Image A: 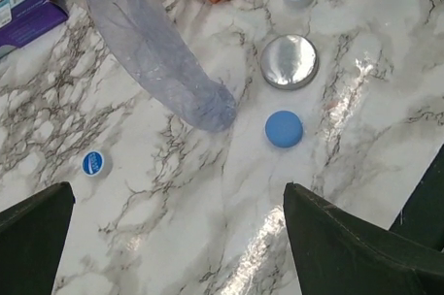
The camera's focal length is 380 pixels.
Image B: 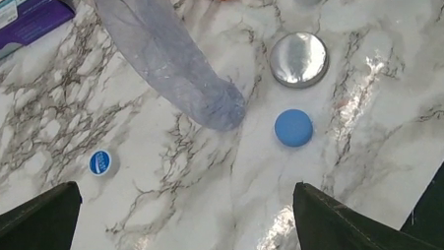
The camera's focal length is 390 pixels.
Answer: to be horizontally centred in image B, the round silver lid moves left.
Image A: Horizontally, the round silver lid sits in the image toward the right.
